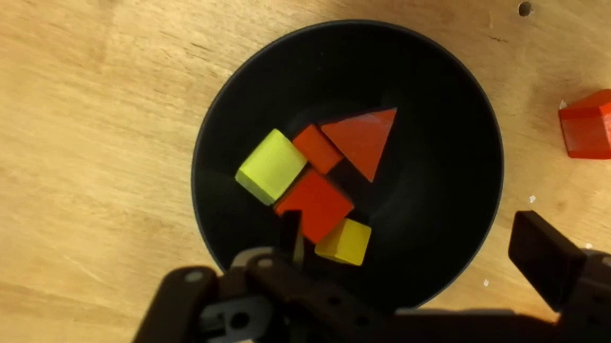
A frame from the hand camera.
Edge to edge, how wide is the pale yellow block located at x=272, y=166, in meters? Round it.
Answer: 0.04 m
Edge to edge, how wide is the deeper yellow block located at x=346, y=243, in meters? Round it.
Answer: 0.03 m
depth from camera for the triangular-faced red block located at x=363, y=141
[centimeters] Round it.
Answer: 23 cm
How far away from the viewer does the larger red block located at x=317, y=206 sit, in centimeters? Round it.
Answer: 24 cm
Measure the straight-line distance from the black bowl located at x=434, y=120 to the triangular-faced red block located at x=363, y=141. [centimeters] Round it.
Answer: 6 cm
